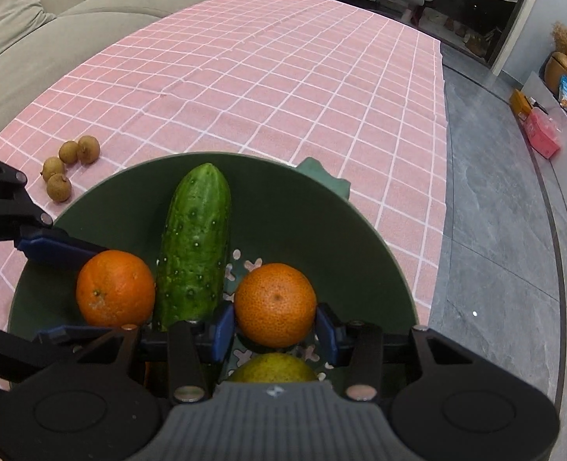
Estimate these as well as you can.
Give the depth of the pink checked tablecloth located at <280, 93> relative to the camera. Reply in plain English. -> Relative to the camera, the pink checked tablecloth located at <280, 93> sits at a depth of 33.1 centimetres.
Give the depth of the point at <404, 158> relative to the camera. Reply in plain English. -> Relative to the camera, the point at <404, 158> sits at a depth of 29.6 centimetres.
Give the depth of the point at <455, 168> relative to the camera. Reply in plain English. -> Relative to the camera, the point at <455, 168> sits at a depth of 96.1 centimetres.
